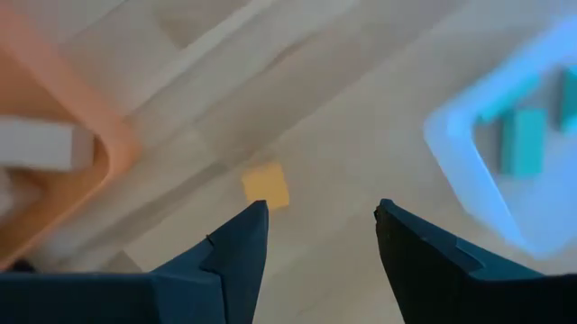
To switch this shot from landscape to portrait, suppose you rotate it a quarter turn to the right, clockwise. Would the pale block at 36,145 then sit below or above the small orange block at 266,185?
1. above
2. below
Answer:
1
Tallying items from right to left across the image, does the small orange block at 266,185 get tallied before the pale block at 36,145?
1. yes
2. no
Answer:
1
